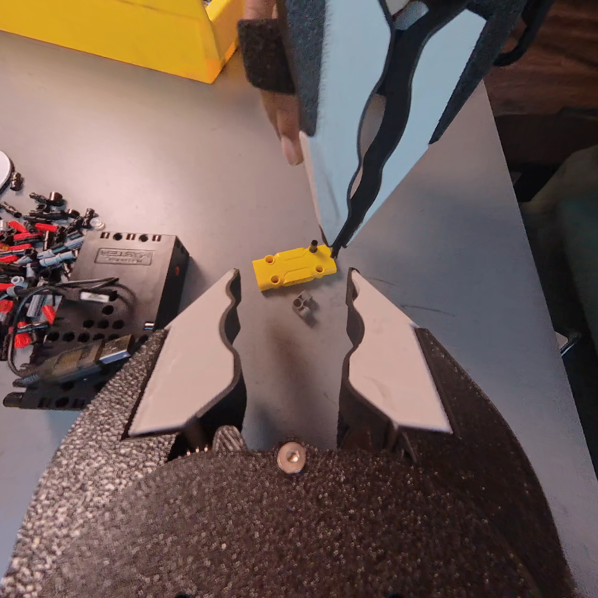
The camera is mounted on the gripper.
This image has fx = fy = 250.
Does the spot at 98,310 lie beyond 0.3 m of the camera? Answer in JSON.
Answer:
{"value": false}
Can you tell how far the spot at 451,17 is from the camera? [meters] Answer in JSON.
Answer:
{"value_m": 0.088}
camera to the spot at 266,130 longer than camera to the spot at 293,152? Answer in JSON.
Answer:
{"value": true}
